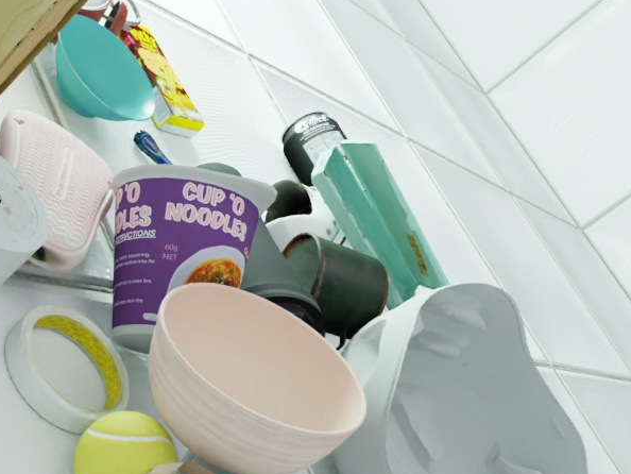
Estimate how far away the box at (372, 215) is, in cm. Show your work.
Edges: (334, 145), (414, 293)
Real span ≈ 17.4 cm
Span in the image = √((414 − 334)² + (293 − 145)²) = 168 px
Focal length ≈ 970 px
Distance from the camera = focal length × real span ÷ span in the image = 970 × 17.4 ÷ 168 = 100.5 cm
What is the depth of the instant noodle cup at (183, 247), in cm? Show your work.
Edges: (147, 164), (147, 351)
Real span ≈ 14.1 cm
Span in the image = 351 − 164 = 187 px
Distance from the camera = focal length × real span ÷ span in the image = 970 × 14.1 ÷ 187 = 73.1 cm
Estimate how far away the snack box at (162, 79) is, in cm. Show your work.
Edges: (126, 29), (190, 136)
Real span ≈ 13.9 cm
Span in the image = √((190 − 126)² + (136 − 29)²) = 125 px
Distance from the camera = focal length × real span ÷ span in the image = 970 × 13.9 ÷ 125 = 107.9 cm
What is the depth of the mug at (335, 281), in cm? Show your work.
Edges: (297, 235), (353, 336)
Real span ≈ 10.6 cm
Span in the image = √((353 − 297)² + (336 − 235)²) = 115 px
Distance from the camera = focal length × real span ÷ span in the image = 970 × 10.6 ÷ 115 = 89.4 cm
